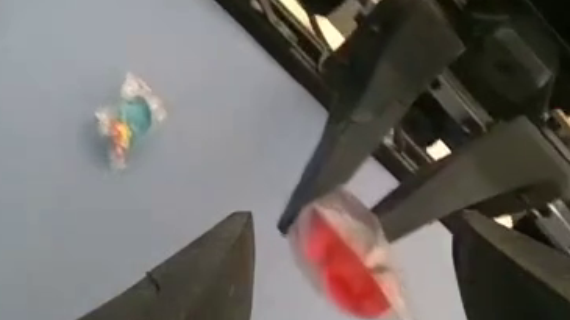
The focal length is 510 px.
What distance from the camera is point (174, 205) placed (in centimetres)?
30.8

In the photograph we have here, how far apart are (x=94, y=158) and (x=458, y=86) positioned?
0.201m

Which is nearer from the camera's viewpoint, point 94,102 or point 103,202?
point 103,202

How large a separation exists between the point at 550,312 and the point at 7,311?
216mm

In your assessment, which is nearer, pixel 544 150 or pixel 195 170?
pixel 544 150

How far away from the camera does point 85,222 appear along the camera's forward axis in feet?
0.857

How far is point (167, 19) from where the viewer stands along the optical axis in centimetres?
39.8

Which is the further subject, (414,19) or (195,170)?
(195,170)

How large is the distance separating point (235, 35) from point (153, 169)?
19.0cm

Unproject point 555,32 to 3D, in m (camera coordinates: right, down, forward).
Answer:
(0.087, -0.041, 0.158)

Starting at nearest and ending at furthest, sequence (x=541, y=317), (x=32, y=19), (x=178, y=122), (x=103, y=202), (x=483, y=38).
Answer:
(x=541, y=317)
(x=483, y=38)
(x=103, y=202)
(x=32, y=19)
(x=178, y=122)

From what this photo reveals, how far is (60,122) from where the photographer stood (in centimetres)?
28.1

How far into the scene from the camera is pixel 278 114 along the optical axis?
0.440m

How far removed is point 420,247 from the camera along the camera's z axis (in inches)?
19.46

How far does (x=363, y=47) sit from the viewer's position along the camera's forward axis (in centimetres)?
16.6

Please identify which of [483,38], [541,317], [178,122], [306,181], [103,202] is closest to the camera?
[541,317]

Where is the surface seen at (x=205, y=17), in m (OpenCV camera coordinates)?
(-0.068, -0.123, 0.437)

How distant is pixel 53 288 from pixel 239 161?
0.164 meters

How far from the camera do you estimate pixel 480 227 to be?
0.096m

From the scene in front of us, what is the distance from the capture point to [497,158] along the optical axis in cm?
15.1

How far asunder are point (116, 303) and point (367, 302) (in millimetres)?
64

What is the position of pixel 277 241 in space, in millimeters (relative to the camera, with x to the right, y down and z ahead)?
(-5, 56, 355)

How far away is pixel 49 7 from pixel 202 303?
305 millimetres
